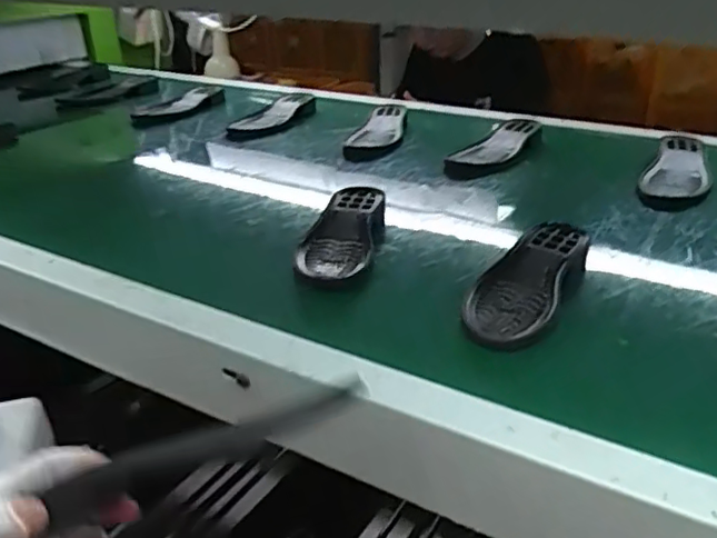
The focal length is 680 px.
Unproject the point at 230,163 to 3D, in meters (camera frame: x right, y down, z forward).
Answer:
(-0.325, -0.268, 1.726)

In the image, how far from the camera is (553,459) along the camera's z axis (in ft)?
1.353

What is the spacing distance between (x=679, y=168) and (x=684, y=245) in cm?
24.4

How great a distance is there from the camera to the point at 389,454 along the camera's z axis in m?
0.437

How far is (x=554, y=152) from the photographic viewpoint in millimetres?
988

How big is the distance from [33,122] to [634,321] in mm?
1278

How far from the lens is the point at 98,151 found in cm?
168.3

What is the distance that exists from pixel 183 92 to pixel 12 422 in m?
0.835

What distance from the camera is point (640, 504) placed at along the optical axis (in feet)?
1.254

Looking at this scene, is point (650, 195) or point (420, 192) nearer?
point (650, 195)

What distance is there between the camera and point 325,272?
64.2cm

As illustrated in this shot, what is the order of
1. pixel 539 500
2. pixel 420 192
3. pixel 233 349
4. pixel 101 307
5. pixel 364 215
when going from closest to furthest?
pixel 539 500 → pixel 233 349 → pixel 101 307 → pixel 364 215 → pixel 420 192

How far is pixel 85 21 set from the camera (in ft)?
4.730

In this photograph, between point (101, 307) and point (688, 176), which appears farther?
point (688, 176)

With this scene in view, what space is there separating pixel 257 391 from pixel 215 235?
305 millimetres

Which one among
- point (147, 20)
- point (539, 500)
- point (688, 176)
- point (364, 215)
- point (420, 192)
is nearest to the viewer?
point (539, 500)

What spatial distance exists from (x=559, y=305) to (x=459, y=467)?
213 mm

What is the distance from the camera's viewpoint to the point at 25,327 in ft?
2.247

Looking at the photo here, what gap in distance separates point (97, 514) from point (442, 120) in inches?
37.18

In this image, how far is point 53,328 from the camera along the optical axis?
656 mm

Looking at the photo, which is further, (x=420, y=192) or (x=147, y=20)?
(x=147, y=20)

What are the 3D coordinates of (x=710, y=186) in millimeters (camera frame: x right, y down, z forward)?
(449, -105, 854)

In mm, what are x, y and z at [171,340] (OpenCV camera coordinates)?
(-154, 59, 561)
